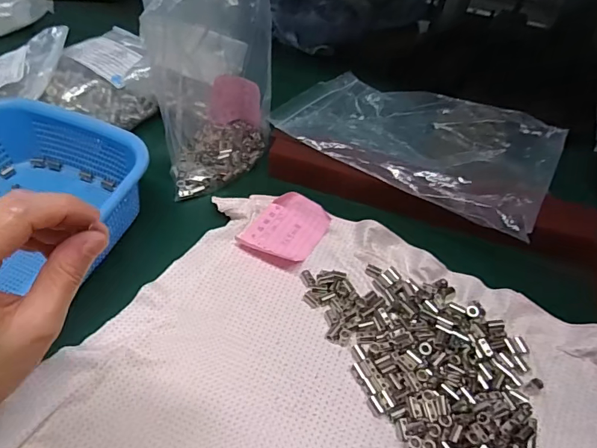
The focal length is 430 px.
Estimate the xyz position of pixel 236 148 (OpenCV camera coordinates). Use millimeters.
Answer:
(-73, -87, 507)

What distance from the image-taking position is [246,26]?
46.3 cm

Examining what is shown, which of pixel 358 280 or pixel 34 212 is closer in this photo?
pixel 34 212

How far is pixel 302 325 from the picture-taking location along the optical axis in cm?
38.2

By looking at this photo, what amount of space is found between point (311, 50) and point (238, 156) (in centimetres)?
27.6

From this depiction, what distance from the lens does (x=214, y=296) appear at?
391 millimetres

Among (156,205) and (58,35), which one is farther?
(58,35)

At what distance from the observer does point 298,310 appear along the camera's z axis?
1.284 feet

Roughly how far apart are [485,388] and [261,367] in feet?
0.588

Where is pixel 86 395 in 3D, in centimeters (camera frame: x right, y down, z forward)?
(-16.4, 13.2, 31.8)

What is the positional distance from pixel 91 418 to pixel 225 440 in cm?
10.2

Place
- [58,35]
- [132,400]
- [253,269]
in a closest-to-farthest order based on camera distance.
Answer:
[132,400], [253,269], [58,35]

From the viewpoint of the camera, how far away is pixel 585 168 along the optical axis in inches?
22.82

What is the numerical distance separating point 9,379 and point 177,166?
32.6 centimetres

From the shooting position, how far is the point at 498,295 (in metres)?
0.418

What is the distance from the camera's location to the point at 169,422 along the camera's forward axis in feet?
1.031

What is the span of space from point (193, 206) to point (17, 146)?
0.204 metres

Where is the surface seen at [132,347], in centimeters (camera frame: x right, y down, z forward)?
(-13.7, 10.2, 34.4)

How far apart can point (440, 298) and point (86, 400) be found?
31.3 centimetres

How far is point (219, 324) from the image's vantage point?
1.227 ft

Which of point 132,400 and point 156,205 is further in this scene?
point 156,205

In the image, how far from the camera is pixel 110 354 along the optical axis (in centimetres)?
33.6

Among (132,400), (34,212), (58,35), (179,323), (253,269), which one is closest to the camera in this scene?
(34,212)
